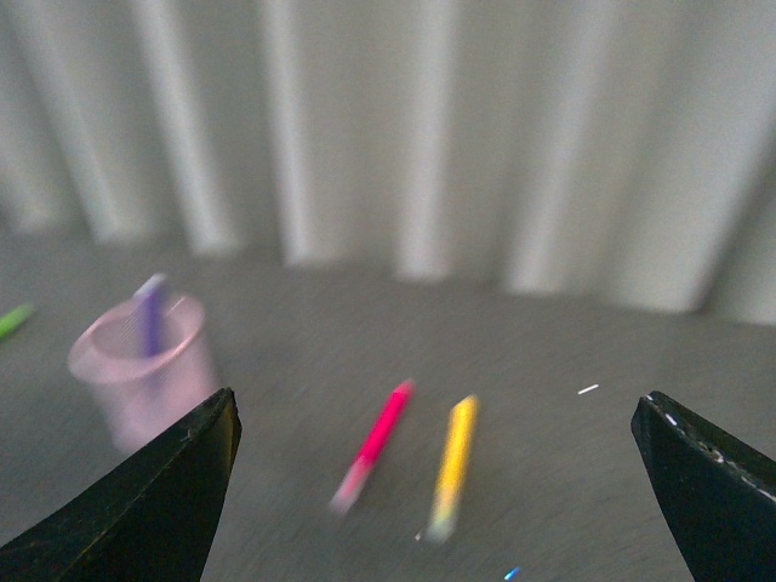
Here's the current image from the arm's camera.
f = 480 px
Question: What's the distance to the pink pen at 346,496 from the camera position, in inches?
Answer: 15.7

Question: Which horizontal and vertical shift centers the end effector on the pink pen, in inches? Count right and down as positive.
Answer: (-1.7, +10.7)

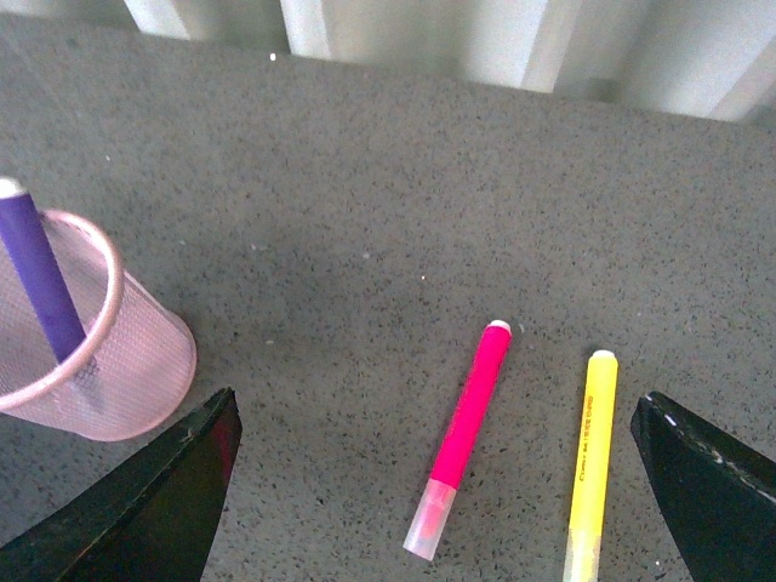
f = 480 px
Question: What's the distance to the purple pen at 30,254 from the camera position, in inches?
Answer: 7.9

